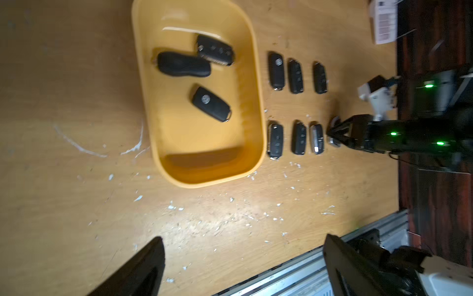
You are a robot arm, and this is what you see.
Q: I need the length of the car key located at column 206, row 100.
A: 6.9 centimetres end to end.
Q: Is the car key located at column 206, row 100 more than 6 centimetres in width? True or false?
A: false
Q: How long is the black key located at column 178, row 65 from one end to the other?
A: About 8.0 centimetres, I think.
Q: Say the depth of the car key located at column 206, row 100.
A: It's 27.7 centimetres away.
